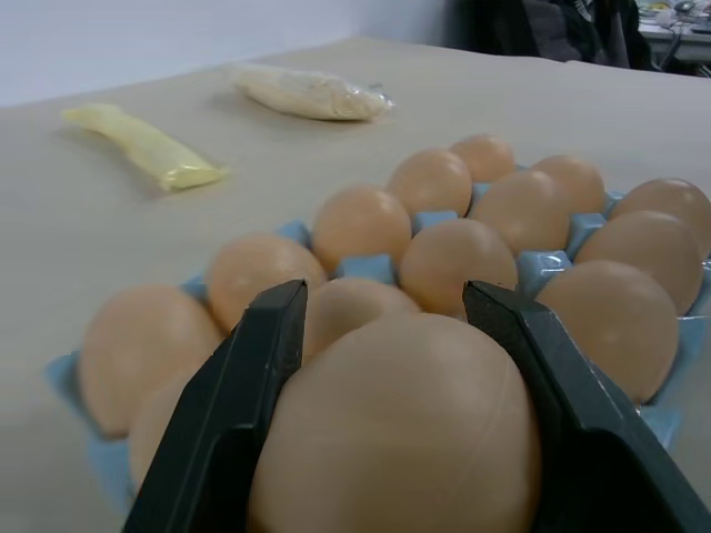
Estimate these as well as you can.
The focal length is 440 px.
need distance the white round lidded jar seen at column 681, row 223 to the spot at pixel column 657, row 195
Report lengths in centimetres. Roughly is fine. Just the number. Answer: Not in frame.
What's the distance to the spot at pixel column 442, row 421 from the camera position in centimetres? Roughly is fine. Just the number. Answer: 6
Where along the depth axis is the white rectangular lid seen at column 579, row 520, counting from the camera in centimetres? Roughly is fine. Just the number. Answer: Not in frame.
The held egg seen at column 399, row 434 from the spot at pixel column 524, row 410, distance in centimetres? Roughly is fine. Just the number. Answer: 2
